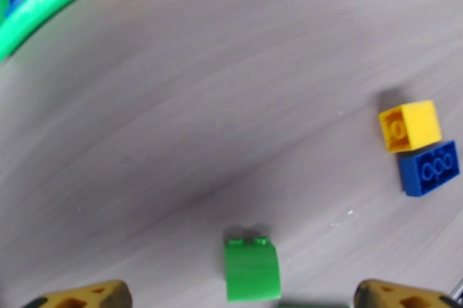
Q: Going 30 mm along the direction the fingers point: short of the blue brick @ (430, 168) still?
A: yep
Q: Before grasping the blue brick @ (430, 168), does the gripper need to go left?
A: nope
